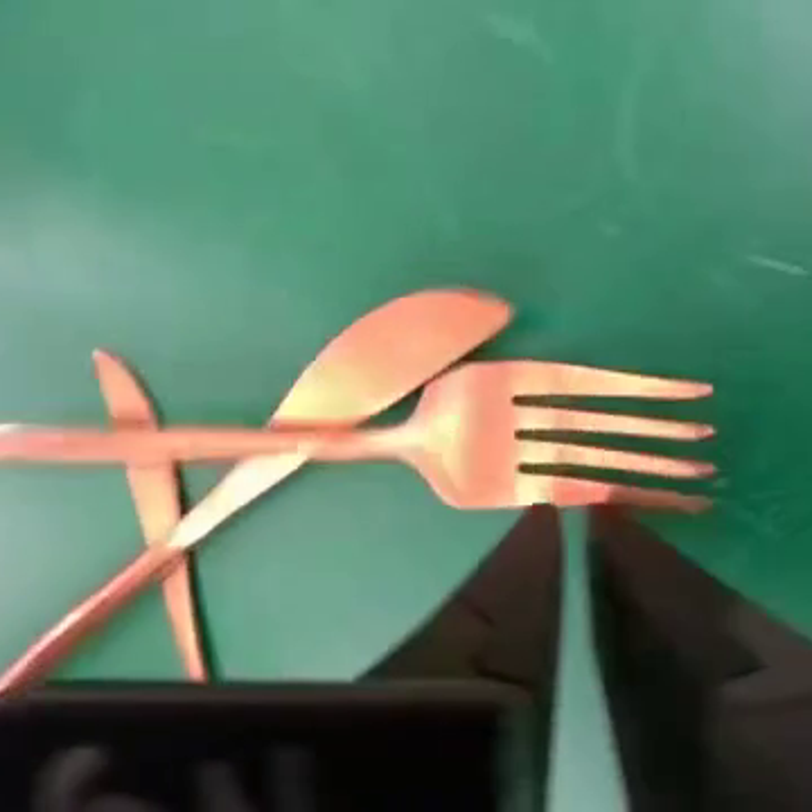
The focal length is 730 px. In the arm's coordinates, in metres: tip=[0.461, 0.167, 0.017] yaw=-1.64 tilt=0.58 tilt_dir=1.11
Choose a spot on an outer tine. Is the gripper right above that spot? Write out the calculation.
Outer tine: at (643, 497)
Spot straight below the gripper: (598, 520)
Offset right in the picture ≈ 0.009 m
Offset up in the picture ≈ 0.005 m
Picture right, in the arm's axes = (cos(yaw), sin(yaw)) = (cos(-1.64), sin(-1.64)) = (-0.069, -0.998)
Picture up, in the arm's axes = (-sin(yaw), cos(yaw)) = (0.998, -0.069)
Move = offset right × picture right + offset up × picture up = 0.009 × (-0.069, -0.998) + 0.005 × (0.998, -0.069) = (0.004, -0.009) m
New position = tip + move = (0.461, 0.167) + (0.004, -0.009) = (0.465, 0.158) m
Distance to move = √(0.004² + (-0.009)²) = 0.010 m
Lined up (within 0.02 m)? 0.010 < 0.02, so yes
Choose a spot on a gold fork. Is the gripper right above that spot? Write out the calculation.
Gold fork: at (519, 434)
Spot straight below the gripper: (598, 520)
Offset right in the picture ≈ -0.012 m
Offset up in the picture ≈ 0.013 m
Picture right, in the arm's axes = (cos(yaw), sin(yaw)) = (cos(-1.64), sin(-1.64)) = (-0.069, -0.998)
Picture up, in the arm's axes = (-sin(yaw), cos(yaw)) = (0.998, -0.069)
Move = offset right × picture right + offset up × picture up = -0.012 × (-0.069, -0.998) + 0.013 × (0.998, -0.069) = (0.014, 0.011) m
New position = tip + move = (0.461, 0.167) + (0.014, 0.011) = (0.475, 0.178) m
Distance to move = √(0.014² + 0.011²) = 0.018 m
Lined up (within 0.02 m)? 0.018 < 0.02, so yes
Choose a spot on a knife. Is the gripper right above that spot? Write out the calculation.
Knife: at (366, 362)
Spot straight below the gripper: (598, 520)
Offset right in the picture ≈ -0.040 m
Offset up in the picture ≈ 0.023 m
Picture right, in the arm's axes = (cos(yaw), sin(yaw)) = (cos(-1.64), sin(-1.64)) = (-0.069, -0.998)
Picture up, in the arm's axes = (-sin(yaw), cos(yaw)) = (0.998, -0.069)
Move = offset right × picture right + offset up × picture up = -0.040 × (-0.069, -0.998) + 0.023 × (0.998, -0.069) = (0.026, 0.038) m
New position = tip + move = (0.461, 0.167) + (0.026, 0.038) = (0.487, 0.205) m
Distance to move = √(0.026² + 0.038²) = 0.046 m
Lined up (within 0.02 m)? 0.046 ≥ 0.02, so no
